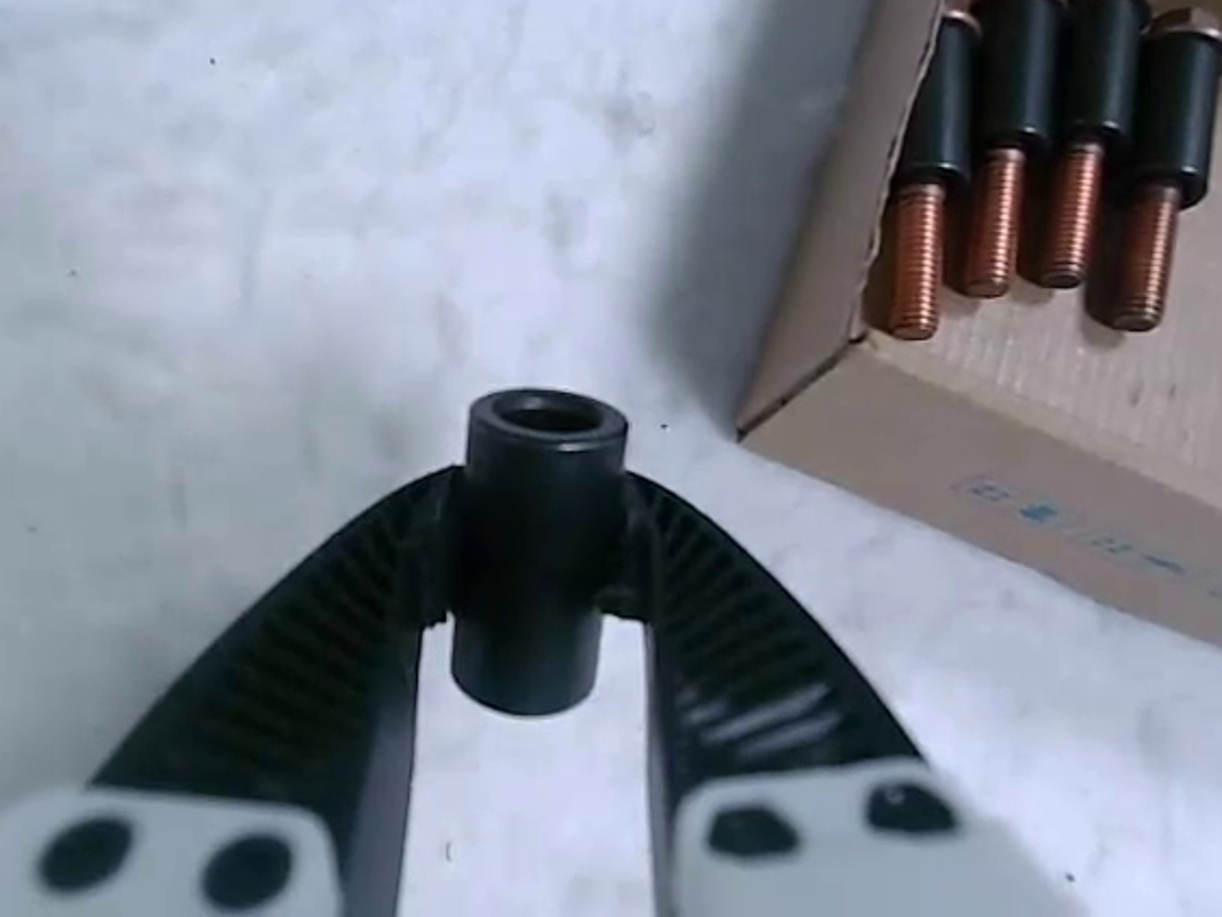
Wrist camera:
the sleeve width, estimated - 2.1 centimetres.
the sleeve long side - 4.2 centimetres.
